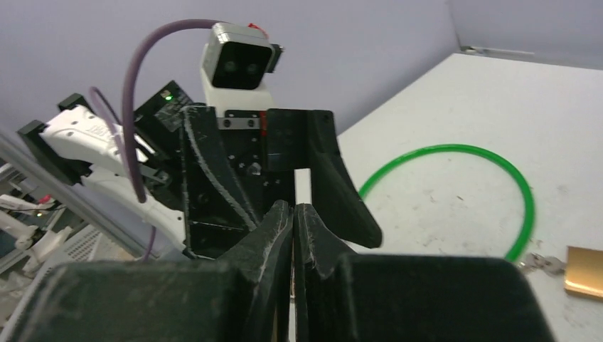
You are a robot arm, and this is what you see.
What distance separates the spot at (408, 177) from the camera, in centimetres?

The depth is 58.9 cm.

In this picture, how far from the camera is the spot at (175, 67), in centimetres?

67.9 cm, roughly.

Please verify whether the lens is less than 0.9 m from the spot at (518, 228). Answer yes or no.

Yes

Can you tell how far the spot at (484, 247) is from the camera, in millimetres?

About 416 mm.

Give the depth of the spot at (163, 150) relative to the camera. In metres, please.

Estimated at 0.287 m.

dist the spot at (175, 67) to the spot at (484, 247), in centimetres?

Best guess: 67.6 cm.

